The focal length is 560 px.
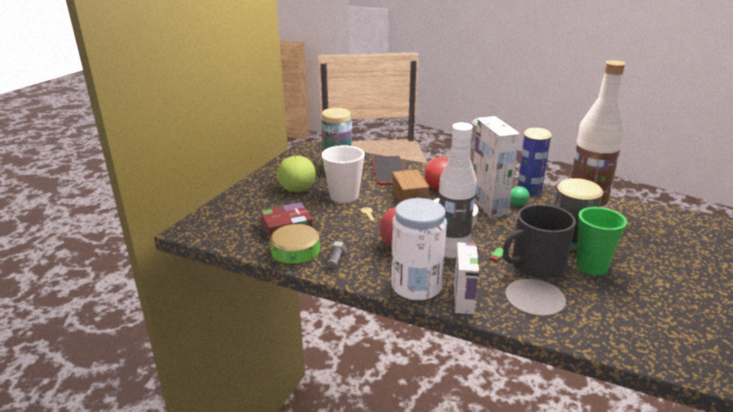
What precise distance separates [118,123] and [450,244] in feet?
2.013

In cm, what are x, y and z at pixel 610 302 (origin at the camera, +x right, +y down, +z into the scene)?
(37.7, 14.8, 86.6)

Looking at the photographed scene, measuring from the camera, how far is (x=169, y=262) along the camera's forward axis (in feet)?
3.830

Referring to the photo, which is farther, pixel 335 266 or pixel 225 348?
pixel 225 348

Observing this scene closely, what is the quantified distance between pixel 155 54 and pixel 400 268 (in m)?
0.598

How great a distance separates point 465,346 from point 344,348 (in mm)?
436

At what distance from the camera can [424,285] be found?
85.2cm

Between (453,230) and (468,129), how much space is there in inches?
6.97

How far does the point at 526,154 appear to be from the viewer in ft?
3.747

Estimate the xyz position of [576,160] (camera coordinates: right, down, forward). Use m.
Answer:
(0.390, -0.084, 1.042)

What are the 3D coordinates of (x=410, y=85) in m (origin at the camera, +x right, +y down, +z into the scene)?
(0.188, -0.518, 2.408)

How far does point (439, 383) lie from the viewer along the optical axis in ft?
6.107

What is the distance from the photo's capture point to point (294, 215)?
105.2 cm

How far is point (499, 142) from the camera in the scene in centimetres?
102.1

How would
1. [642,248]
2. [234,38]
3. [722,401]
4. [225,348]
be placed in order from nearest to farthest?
[722,401], [642,248], [234,38], [225,348]

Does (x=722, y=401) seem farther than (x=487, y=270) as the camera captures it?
No

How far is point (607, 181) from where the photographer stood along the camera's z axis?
1028mm

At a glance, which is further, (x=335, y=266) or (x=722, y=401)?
(x=335, y=266)

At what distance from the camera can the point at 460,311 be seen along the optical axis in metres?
0.841

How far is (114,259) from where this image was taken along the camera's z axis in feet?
8.274

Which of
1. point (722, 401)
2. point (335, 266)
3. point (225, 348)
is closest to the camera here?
point (722, 401)

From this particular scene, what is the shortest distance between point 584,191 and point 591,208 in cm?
3.6

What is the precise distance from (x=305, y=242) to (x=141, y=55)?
44.3 centimetres
